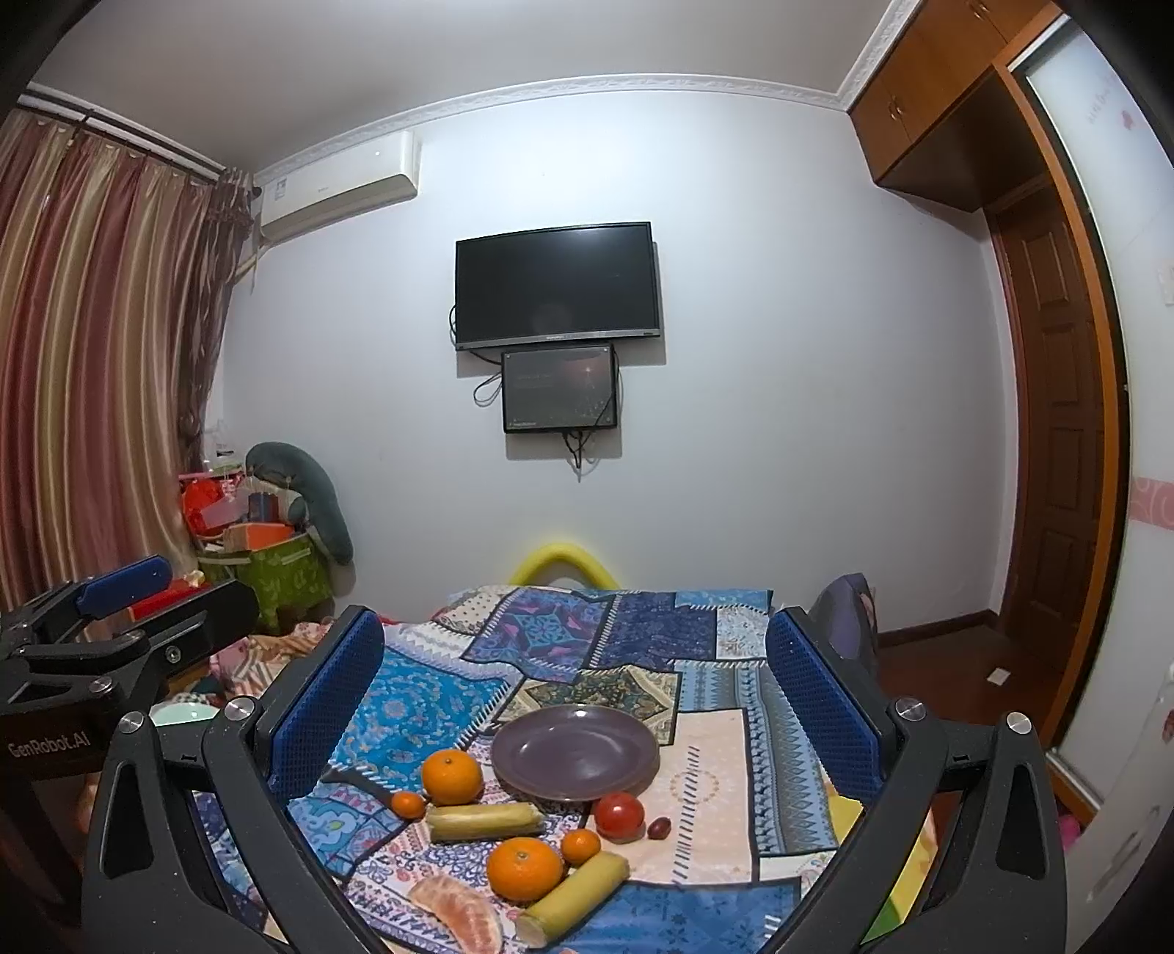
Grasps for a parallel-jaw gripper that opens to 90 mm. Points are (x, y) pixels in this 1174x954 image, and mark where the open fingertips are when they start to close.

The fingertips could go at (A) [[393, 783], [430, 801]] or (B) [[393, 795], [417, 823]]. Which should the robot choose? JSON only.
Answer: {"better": "B", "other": "slips"}

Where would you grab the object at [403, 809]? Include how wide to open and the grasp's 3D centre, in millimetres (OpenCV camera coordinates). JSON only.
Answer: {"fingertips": [[403, 827], [411, 789]], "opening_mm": 60, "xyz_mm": [-171, 331, 359]}

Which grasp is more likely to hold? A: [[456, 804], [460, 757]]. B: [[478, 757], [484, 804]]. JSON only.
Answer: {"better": "A", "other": "slips"}

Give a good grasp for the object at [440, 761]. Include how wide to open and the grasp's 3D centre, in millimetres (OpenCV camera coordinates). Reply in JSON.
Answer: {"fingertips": [[416, 779], [487, 784]], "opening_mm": 79, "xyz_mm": [-129, 312, 394]}

